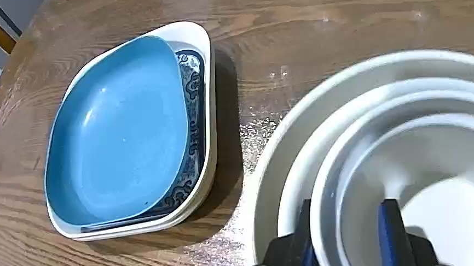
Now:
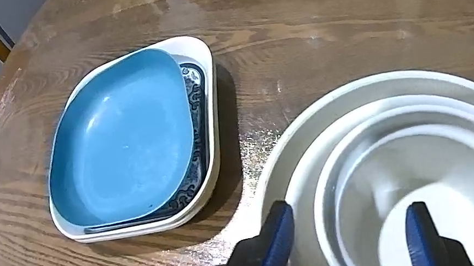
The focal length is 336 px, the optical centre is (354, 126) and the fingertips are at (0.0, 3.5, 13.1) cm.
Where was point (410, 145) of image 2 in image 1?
[430, 133]
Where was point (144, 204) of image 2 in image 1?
[140, 201]
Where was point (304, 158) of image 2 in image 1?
[302, 152]
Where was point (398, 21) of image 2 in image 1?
[413, 1]
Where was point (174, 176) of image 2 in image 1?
[170, 171]
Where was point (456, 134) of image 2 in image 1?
out of view
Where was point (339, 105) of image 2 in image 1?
[341, 91]
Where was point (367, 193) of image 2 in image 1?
[377, 189]
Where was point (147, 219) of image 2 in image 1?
[143, 217]
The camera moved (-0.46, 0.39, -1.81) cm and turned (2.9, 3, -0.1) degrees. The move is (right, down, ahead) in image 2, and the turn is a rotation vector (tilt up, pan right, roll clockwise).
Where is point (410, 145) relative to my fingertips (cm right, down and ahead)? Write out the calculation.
Same point in image 1: (430, 133)
Lens distortion: small
Without the rotation = (430, 133) rotated by (-2.9, -3, 0.1) degrees = (412, 150)
Disparity in y = 150 - 145 = 5 px, too small to triangulate
Estimated depth: about 15.0 cm
Right of the camera = (x - centre x) * depth / focal length = (410 - 354) * 15.0 / 336 = 2.5 cm
Down from the camera = (y - centre y) * depth / focal length = (145 - 126) * 15.0 / 336 = 0.8 cm
From the fingertips = (right, down, depth) - fingertips = (2.5, 0.8, 15.0) - (0.0, 3.5, 13.1) = (2.5, -2.7, 1.9) cm
Is that point where the fingertips would close? no
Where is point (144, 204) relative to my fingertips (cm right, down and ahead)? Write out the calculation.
Same point in image 1: (140, 201)
Lens distortion: significant, but it mostly cancels in the depth
Without the rotation = (140, 201) rotated by (-2.9, -3, 0.1) degrees = (111, 222)
Disparity in x = 111 - 144 = -33 px
Pixels from centre = 111 - 354 = -243 px
Depth = (focal length * move right - pixels from centre * move ahead) / disparity = (336 * (-0.46) - (-243) * (-1.81)) / (-33) = (-154.56 - 439.83) / (-33) = -594.39 / (-33) = 18.0 cm
Right of the camera: about -13.4 cm
Down from the camera: about 5.0 cm
From the fingertips = (right, down, depth) - fingertips = (-13.4, 5.0, 18.0) - (0.0, 3.5, 13.1) = (-13.4, 1.5, 4.9) cm
Is that point where the fingertips would close? no
